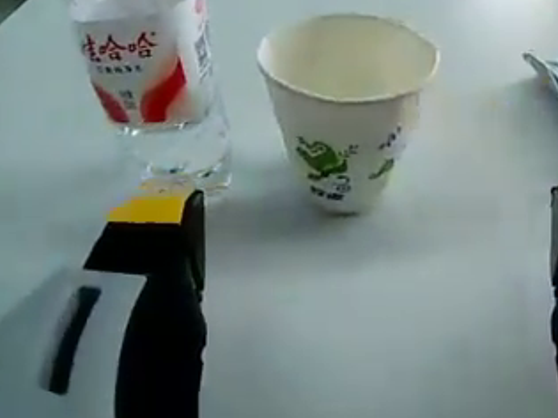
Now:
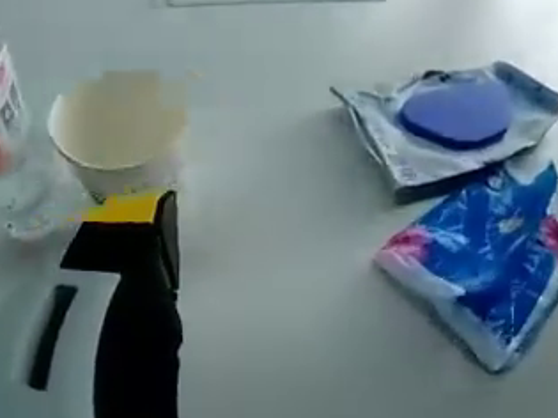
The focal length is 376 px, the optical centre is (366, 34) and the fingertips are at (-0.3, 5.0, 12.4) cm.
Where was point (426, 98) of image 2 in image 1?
out of view
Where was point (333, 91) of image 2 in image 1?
[529, 58]
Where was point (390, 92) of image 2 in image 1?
out of view
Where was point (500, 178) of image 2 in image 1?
out of view
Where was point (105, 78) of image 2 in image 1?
[319, 20]
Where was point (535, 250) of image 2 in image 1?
out of view
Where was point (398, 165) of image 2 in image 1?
out of view
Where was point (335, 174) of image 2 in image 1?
[535, 141]
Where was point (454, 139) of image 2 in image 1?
out of view
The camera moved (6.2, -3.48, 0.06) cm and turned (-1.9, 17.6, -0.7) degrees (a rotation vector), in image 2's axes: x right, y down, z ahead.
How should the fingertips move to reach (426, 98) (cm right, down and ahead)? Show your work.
In image 1: out of view, so can't triangulate
Depth: about 32.5 cm
Right of the camera = (x - centre x) * depth / focal length = (426 - 366) * 32.5 / 376 = 5.2 cm
Down from the camera = (y - centre y) * depth / focal length = (98 - 34) * 32.5 / 376 = 5.5 cm
Offset = (right, down, depth) - fingertips = (5.2, 5.5, 32.5) - (-0.3, 5.0, 12.4) = (5.5, 0.5, 20.1) cm
Would closing now pinch that exact spot? no
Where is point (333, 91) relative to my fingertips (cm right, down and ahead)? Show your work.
In image 1: (529, 58)
Lens distortion: too large to triangulate
Depth: about 29.2 cm
Right of the camera = (x - centre x) * depth / focal length = (333 - 366) * 29.2 / 376 = -2.6 cm
Down from the camera = (y - centre y) * depth / focal length = (91 - 34) * 29.2 / 376 = 4.4 cm
Offset = (right, down, depth) - fingertips = (-2.6, 4.4, 29.2) - (-0.3, 5.0, 12.4) = (-2.3, -0.6, 16.8) cm
Would closing now pinch that exact spot? no
